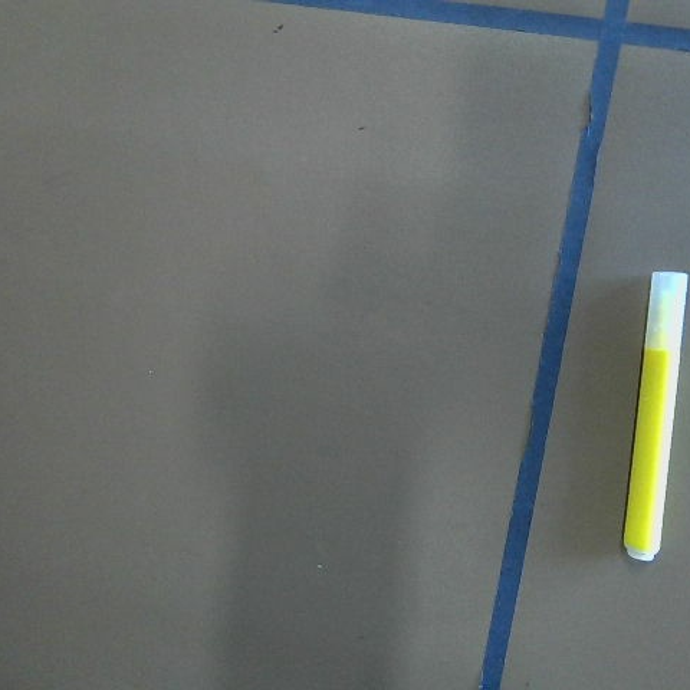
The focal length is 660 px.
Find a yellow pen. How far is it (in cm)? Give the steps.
Location: (669, 286)
Endpoints: (640, 560), (670, 272)
Size in the image = sqrt((670 - 640)^2 + (560 - 272)^2) = 290 px
True size: about 13.3 cm
Depth = focal length * true size / size in the image = 660 * 13.3 / 290 = 30.3 cm
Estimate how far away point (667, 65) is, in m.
0.31
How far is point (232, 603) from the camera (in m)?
0.34
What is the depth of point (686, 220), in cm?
30.9
